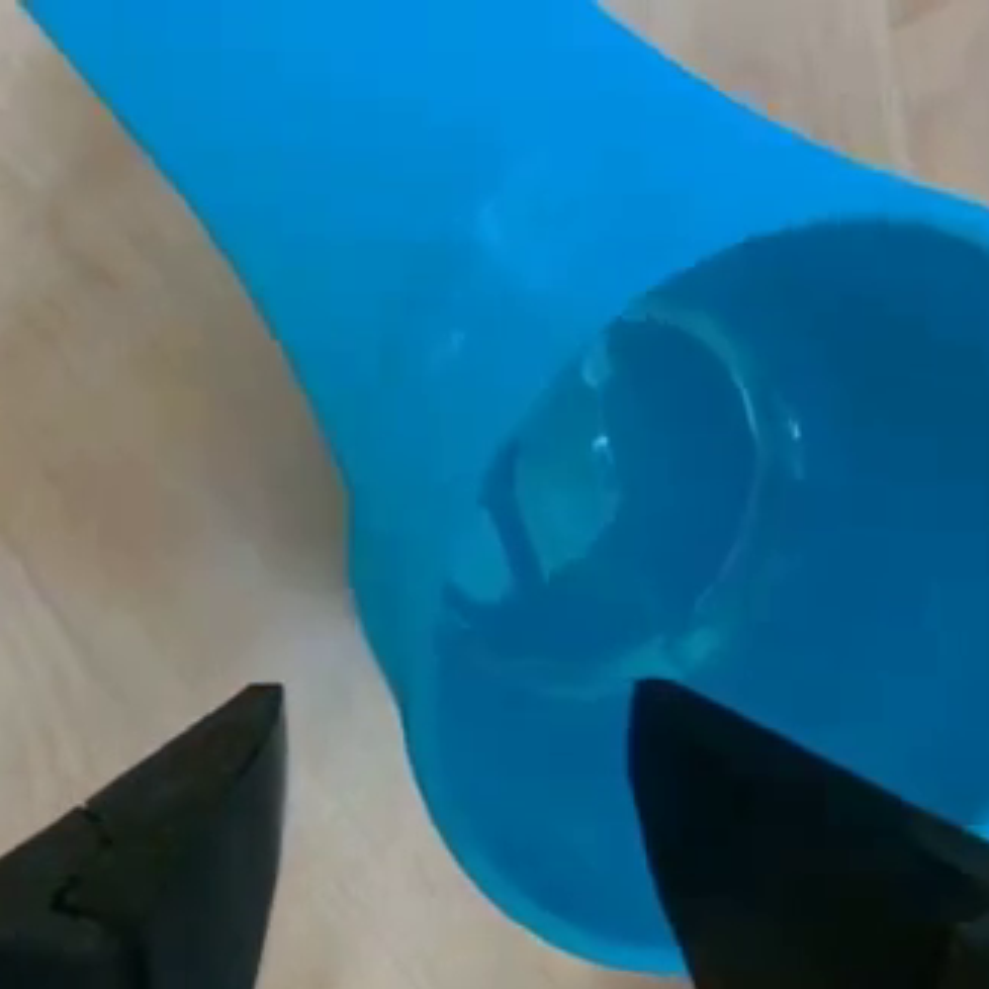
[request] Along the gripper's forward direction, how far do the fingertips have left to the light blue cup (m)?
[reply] 0.043 m
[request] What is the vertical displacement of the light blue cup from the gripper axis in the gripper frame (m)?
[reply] 0.027 m up
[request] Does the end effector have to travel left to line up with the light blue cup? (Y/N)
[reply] N
